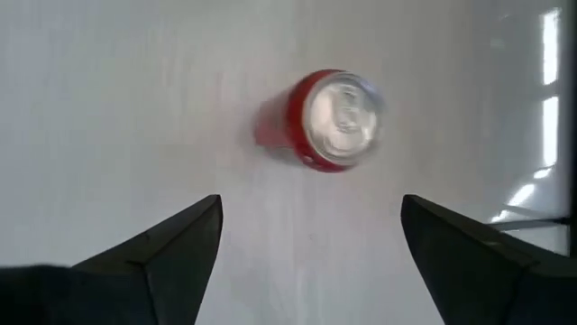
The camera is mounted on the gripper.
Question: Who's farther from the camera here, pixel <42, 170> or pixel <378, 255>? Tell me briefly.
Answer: Checking pixel <42, 170> against pixel <378, 255>, the farther from the camera turns out to be pixel <378, 255>.

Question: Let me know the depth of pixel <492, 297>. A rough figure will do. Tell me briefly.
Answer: Along the camera's viewing axis, pixel <492, 297> is 0.07 m out.

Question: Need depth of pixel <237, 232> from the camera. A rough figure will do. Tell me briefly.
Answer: In this image, the depth of pixel <237, 232> is roughly 0.27 m.

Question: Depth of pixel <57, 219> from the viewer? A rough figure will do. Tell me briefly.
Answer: Pixel <57, 219> sits 0.23 m from the camera.

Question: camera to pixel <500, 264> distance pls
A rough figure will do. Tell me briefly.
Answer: Pixel <500, 264> appears at a camera distance of 0.07 m.

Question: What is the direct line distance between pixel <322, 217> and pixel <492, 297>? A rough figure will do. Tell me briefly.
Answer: The segment joining pixel <322, 217> and pixel <492, 297> has a length of 0.23 m.

